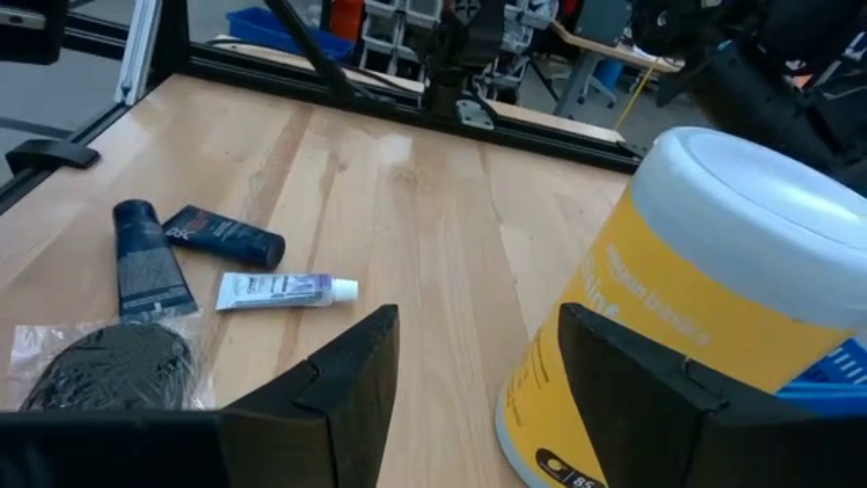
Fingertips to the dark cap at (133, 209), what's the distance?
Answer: 331 mm
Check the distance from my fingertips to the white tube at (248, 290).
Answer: 259 mm
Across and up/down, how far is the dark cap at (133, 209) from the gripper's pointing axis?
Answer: Left: 242 mm, down: 35 mm
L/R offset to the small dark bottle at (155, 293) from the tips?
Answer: Left: 204 mm
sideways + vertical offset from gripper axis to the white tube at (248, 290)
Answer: Left: 149 mm, down: 88 mm
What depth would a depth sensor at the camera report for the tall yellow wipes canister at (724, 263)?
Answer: 159 mm
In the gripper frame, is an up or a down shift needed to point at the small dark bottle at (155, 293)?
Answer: Down
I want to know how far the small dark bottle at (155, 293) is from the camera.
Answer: 299 mm
